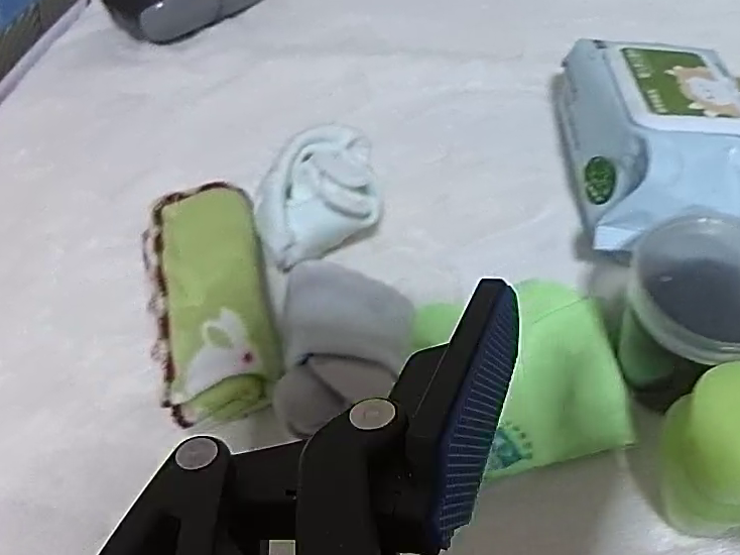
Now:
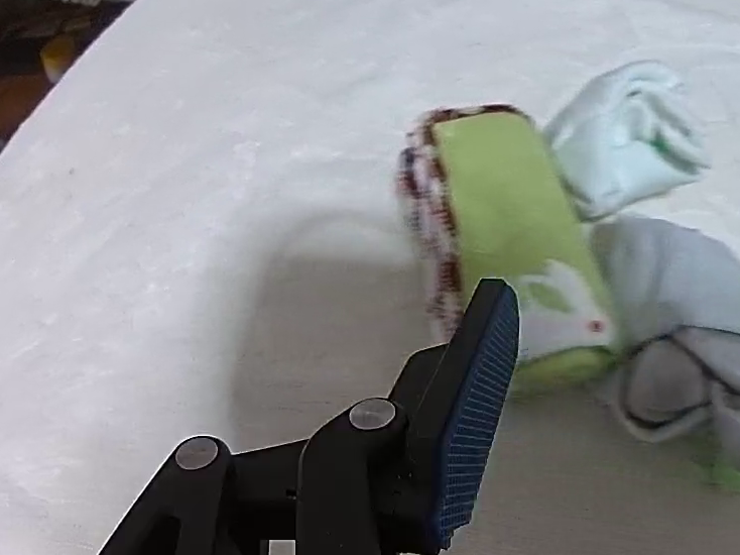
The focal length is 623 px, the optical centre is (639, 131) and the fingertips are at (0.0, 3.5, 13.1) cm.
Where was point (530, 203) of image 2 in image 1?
[219, 263]
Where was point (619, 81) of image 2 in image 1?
[292, 148]
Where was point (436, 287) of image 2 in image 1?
[155, 337]
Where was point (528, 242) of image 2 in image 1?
[215, 295]
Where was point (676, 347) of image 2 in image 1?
[307, 371]
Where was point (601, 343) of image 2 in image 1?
[253, 371]
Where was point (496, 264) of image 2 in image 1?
[191, 315]
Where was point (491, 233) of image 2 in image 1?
[189, 290]
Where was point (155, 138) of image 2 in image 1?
out of view
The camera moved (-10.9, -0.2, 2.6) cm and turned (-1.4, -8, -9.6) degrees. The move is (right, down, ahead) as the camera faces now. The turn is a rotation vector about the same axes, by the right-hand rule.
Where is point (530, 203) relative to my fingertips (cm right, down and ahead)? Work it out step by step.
In image 1: (219, 263)
Lens distortion: too large to triangulate
Estimated depth ≈ 20.1 cm
Right of the camera = (x - centre x) × depth / focal length = (530 - 639) × 20.1 / 623 = -3.5 cm
Down from the camera = (y - centre y) × depth / focal length = (203 - 131) × 20.1 / 623 = 2.3 cm
From the fingertips = (right, down, depth) - fingertips = (-3.5, 2.3, 20.1) - (0.0, 3.5, 13.1) = (-3.5, -1.2, 7.0) cm
Between the fingers? no
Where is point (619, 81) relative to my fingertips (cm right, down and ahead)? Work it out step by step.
In image 1: (292, 148)
Lens distortion: too large to triangulate
Estimated depth ≈ 23.7 cm
Right of the camera = (x - centre x) × depth / focal length = (619 - 639) × 23.7 / 623 = -0.8 cm
Down from the camera = (y - centre y) × depth / focal length = (81 - 131) × 23.7 / 623 = -1.9 cm
From the fingertips = (right, down, depth) - fingertips = (-0.8, -1.9, 23.7) - (0.0, 3.5, 13.1) = (-0.8, -5.4, 10.6) cm
Between the fingers? no
